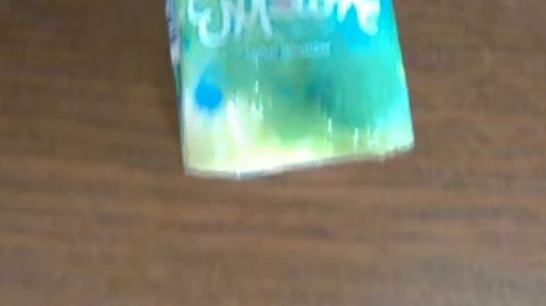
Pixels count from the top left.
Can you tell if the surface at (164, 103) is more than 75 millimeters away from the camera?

Yes.

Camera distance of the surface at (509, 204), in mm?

160 millimeters.

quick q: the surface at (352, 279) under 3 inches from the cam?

No.

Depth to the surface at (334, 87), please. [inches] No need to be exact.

5 inches.

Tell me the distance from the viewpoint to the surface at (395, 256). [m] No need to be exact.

0.16 meters.

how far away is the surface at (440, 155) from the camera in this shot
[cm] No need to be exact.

16 centimeters.

